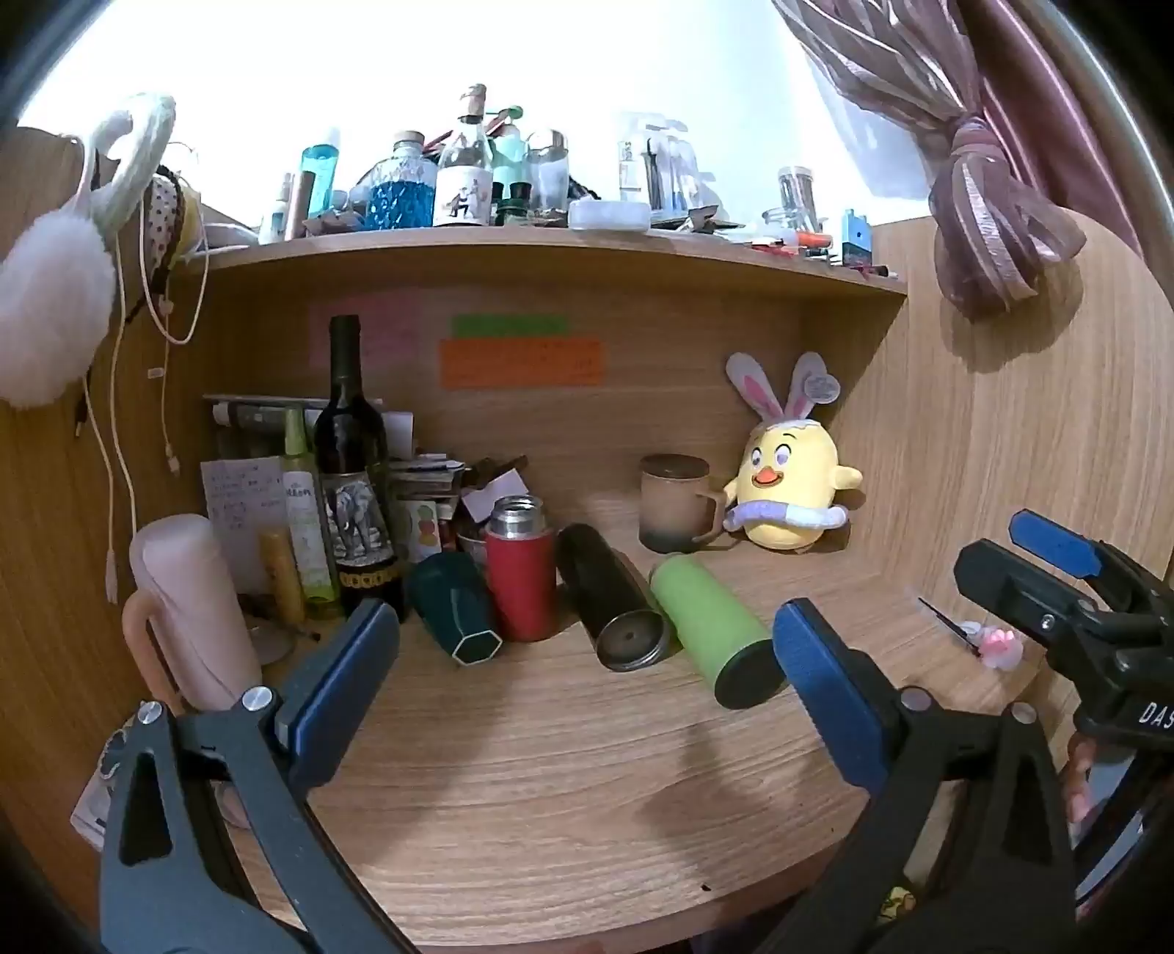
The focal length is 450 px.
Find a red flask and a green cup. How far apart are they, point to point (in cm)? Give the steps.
Red flask: pixel (519, 541), depth ~ 36.3 cm
Green cup: pixel (723, 637), depth ~ 30.6 cm
Gap across the image ~ 16.8 cm
Depth gap = 36.3 - 30.6 = 5.7 cm
Straight-line distance = sqrt(gap across the image**2 + depth gap**2) = sqrt(16.8**2 + 5.7**2) = 17.7 cm
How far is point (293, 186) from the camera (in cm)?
27.2
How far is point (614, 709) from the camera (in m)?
0.309
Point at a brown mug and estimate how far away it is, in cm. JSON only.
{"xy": [674, 481], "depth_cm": 53.8}
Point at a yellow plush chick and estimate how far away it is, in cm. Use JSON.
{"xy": [789, 478], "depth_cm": 52.4}
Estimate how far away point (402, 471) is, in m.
0.439
